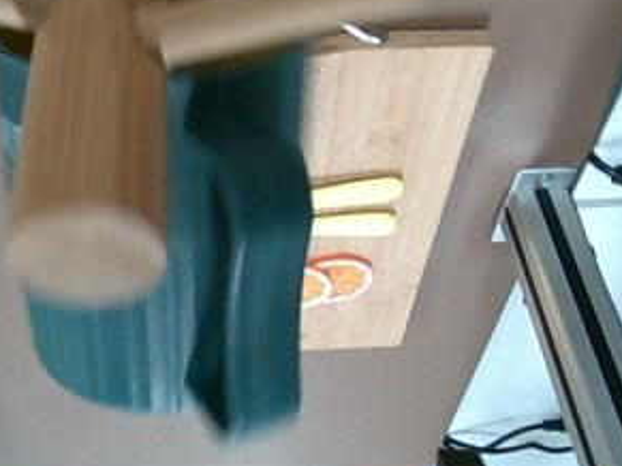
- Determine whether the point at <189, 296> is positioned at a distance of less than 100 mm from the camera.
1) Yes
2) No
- 2) No
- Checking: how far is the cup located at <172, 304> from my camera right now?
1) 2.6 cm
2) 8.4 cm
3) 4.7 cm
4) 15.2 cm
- 4) 15.2 cm
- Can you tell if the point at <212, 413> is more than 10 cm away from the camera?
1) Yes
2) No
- 1) Yes
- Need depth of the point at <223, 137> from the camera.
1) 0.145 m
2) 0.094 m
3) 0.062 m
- 1) 0.145 m
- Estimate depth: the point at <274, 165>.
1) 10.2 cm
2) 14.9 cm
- 2) 14.9 cm
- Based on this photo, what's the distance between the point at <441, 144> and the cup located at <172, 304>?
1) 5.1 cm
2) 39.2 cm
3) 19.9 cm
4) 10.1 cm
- 2) 39.2 cm
